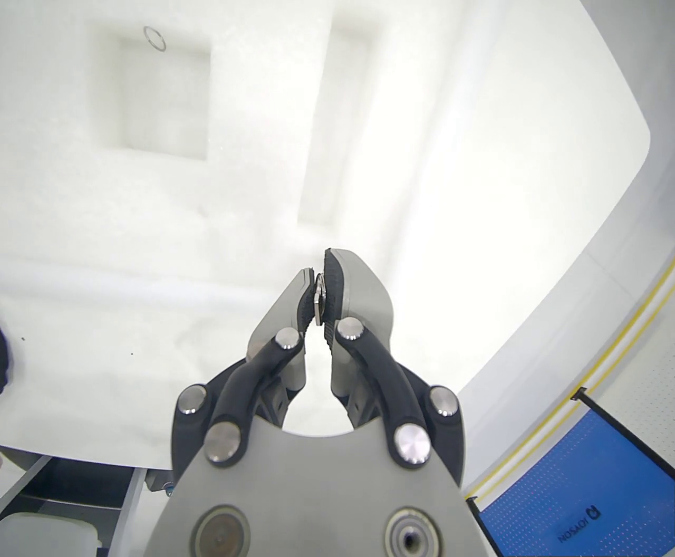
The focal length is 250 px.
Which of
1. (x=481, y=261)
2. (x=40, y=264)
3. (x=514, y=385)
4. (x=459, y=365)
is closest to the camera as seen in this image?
(x=40, y=264)

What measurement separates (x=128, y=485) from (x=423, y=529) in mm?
794

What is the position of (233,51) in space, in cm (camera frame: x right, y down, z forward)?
(-4.6, -11.5, 12.7)

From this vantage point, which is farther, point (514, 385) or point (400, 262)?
point (514, 385)

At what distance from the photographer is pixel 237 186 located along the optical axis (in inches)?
6.31

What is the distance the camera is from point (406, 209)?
0.208 metres

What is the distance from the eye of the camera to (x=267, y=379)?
74mm

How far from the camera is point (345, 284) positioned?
0.300ft

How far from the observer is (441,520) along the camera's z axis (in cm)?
4.8

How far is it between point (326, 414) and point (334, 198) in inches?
10.55

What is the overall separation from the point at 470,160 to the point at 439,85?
0.064 meters

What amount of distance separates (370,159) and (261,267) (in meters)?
0.117

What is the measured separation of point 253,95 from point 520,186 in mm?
239

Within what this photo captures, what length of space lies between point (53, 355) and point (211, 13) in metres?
0.277

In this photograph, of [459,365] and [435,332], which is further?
[459,365]

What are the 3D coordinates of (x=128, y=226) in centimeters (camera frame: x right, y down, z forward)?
(-12.2, -2.7, 15.7)

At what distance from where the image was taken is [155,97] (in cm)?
12.8

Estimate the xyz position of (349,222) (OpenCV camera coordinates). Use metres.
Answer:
(0.020, -0.038, 0.203)

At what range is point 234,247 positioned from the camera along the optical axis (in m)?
0.186

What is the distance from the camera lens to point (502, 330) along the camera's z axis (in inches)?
12.47

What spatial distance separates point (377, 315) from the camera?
0.288 feet

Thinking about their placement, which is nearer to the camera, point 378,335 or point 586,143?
point 378,335

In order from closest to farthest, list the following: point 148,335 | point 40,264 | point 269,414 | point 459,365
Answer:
1. point 269,414
2. point 40,264
3. point 148,335
4. point 459,365
